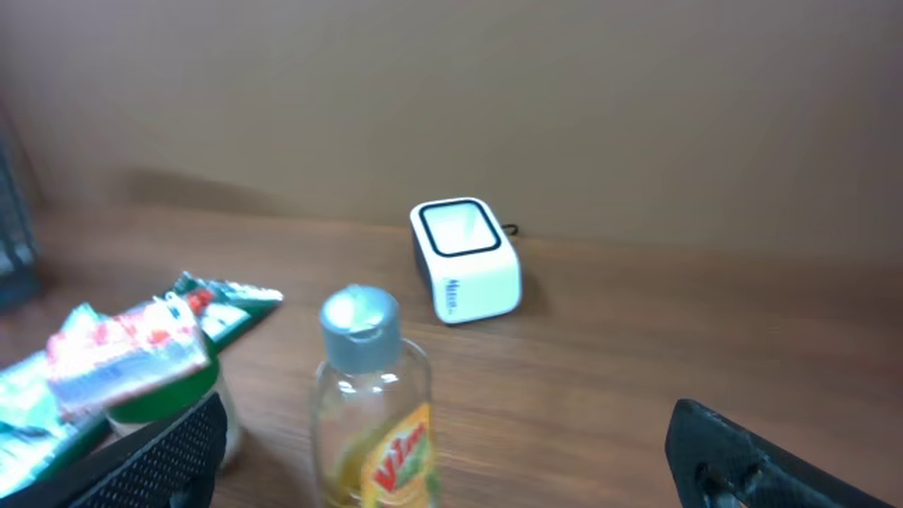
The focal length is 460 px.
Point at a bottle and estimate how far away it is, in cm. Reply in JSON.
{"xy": [374, 442], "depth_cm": 19.0}
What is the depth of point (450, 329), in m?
0.446
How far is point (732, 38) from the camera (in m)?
0.470
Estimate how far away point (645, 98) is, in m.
0.518
